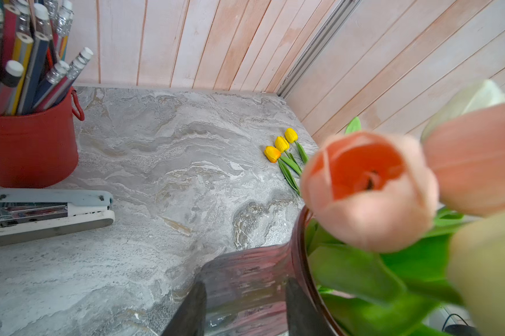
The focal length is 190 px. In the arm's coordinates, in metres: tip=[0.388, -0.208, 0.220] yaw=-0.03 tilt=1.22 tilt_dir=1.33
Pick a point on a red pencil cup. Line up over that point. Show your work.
Red pencil cup: pixel (24, 147)
Where the gripper would land: (246, 287)
Error right in the image ≈ -0.174 m
Error up in the image ≈ 0.117 m
Image right, in the arm's axes = (cos(yaw), sin(yaw)) = (cos(-0.03), sin(-0.03)) = (1.000, -0.030)
Image up, in the arm's axes = (-sin(yaw), cos(yaw)) = (0.030, 1.000)
Move = error right × image right + error up × image up = -0.174 × (1.000, -0.030) + 0.117 × (0.030, 1.000) = (-0.170, 0.122) m
New position = tip + move = (0.388, -0.208) + (-0.170, 0.122) = (0.218, -0.086) m
Length of the move = √((-0.170)² + 0.122²) = 0.209 m
Lined up already (within 0.02 m)? 0.209 ≥ 0.02, so no
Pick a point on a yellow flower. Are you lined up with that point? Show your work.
Yellow flower: pixel (271, 152)
Where the gripper would land: (246, 287)
Error right in the image ≈ 0.168 m
Error up in the image ≈ 0.331 m
Image right, in the arm's axes = (cos(yaw), sin(yaw)) = (cos(-0.03), sin(-0.03)) = (1.000, -0.030)
Image up, in the arm's axes = (-sin(yaw), cos(yaw)) = (0.030, 1.000)
Move = error right × image right + error up × image up = 0.168 × (1.000, -0.030) + 0.331 × (0.030, 1.000) = (0.178, 0.326) m
New position = tip + move = (0.388, -0.208) + (0.178, 0.326) = (0.566, 0.118) m
Length of the move = √(0.178² + 0.326²) = 0.371 m
Lined up (within 0.02 m)? 0.371 ≥ 0.02, so no
